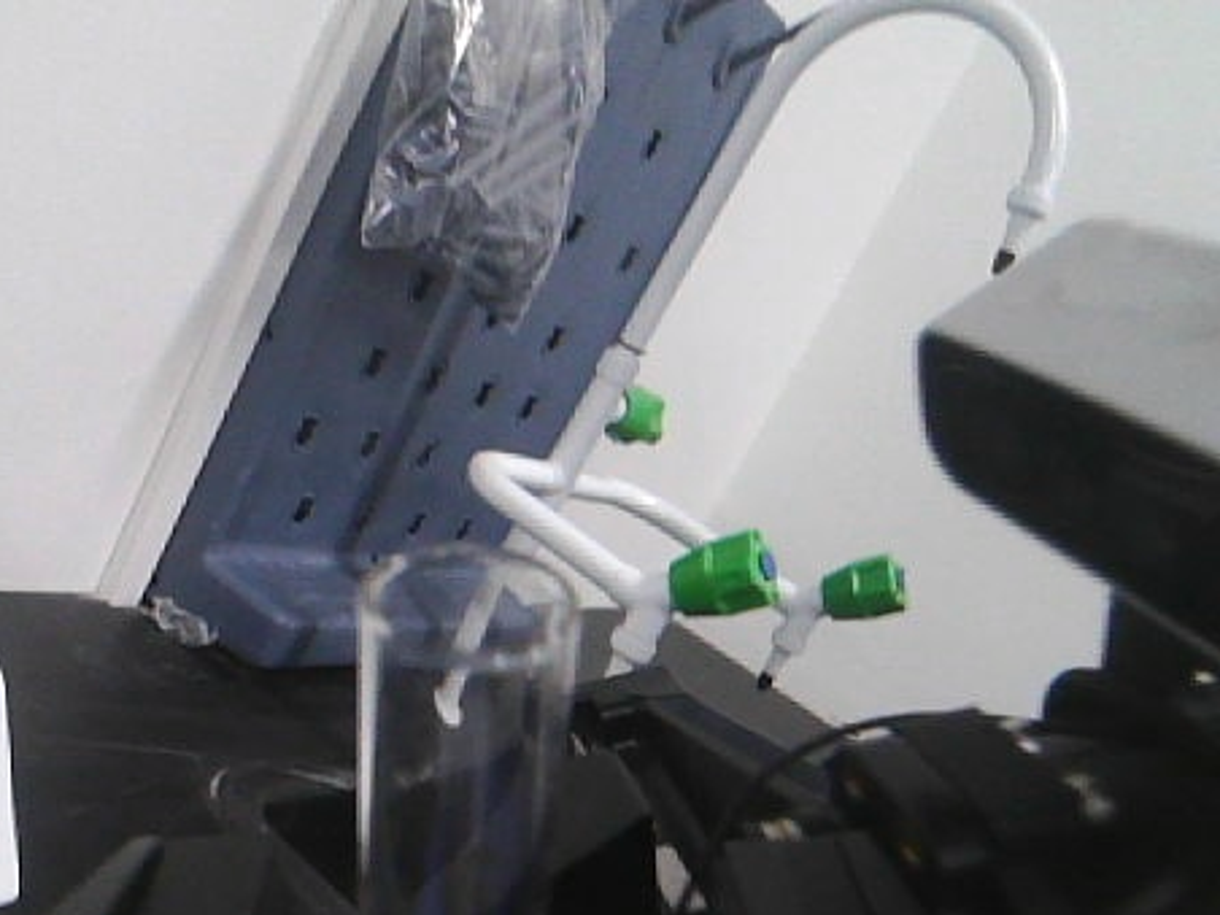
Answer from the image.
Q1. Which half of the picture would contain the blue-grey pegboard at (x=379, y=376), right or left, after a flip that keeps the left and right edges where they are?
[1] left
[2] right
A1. [1] left

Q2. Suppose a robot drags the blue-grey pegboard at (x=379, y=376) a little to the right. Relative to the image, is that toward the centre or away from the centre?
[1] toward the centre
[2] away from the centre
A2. [1] toward the centre

